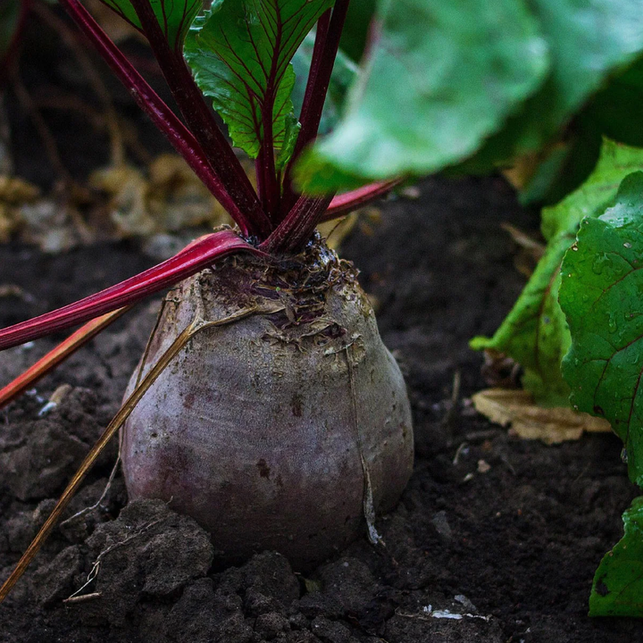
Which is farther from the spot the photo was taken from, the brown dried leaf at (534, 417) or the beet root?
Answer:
the brown dried leaf
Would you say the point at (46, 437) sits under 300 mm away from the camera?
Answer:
nope
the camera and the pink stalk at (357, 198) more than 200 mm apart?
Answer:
yep
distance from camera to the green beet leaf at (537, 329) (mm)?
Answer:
410 mm
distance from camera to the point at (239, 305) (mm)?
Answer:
337 mm
